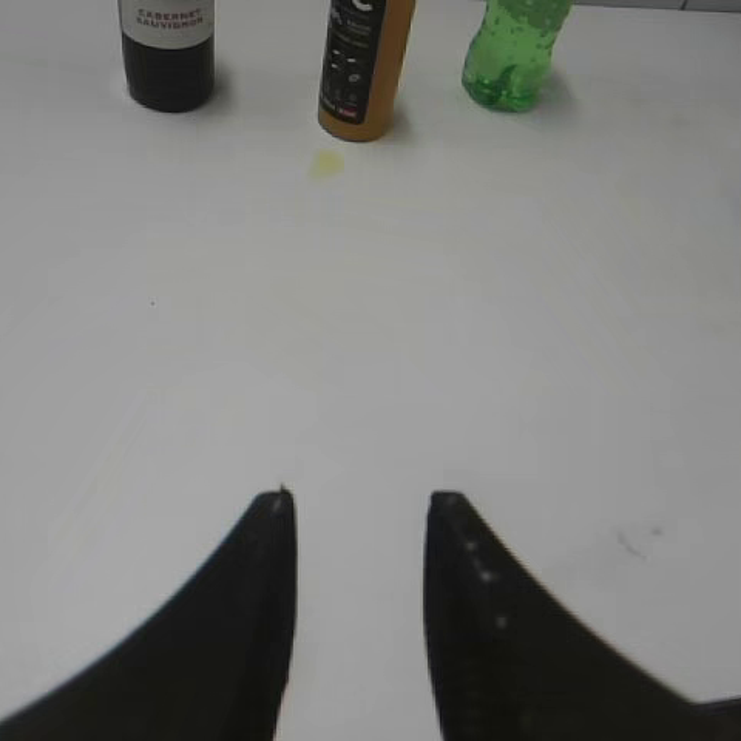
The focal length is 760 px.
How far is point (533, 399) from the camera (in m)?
0.408
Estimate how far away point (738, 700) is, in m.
0.324
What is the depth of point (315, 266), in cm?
45.2
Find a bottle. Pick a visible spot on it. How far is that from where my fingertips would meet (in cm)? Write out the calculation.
Where the fingertips would meet: at (364, 551), depth ≈ 12.0 cm
Bottle: at (167, 34), depth ≈ 47.5 cm
Forward = object depth − fingertip depth = 47.5 − 12.0 = 35.5 cm
Right of the fingertips ≈ -11.6 cm
Down from the fingertips ≈ -22.7 cm
Total distance = √(forward² + right² + down²) = √(35.5² + (-11.6)² + (-22.7)²) = 43.7 cm
